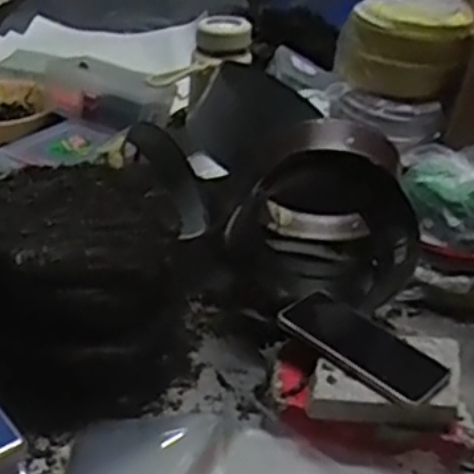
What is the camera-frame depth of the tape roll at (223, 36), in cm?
128.3
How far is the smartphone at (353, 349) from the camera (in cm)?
78.1
